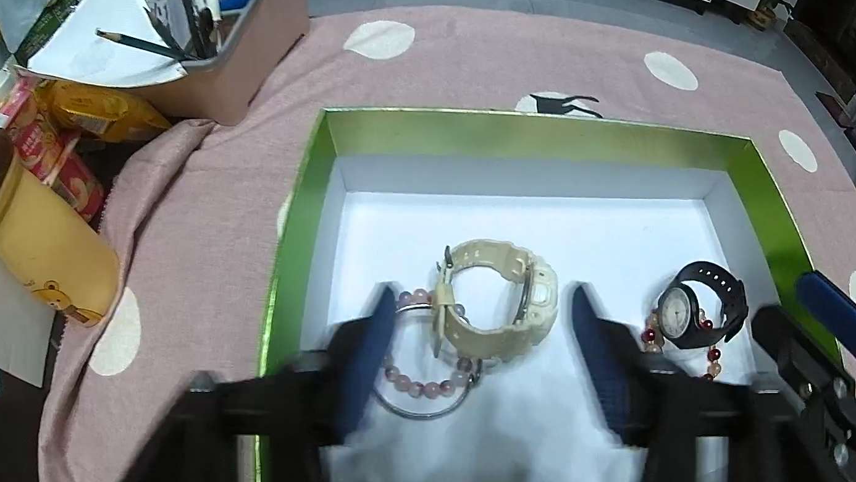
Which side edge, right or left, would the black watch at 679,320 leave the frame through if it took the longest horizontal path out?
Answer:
left
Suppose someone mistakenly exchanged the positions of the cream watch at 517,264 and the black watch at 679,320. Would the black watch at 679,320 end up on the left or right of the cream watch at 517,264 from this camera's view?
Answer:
left
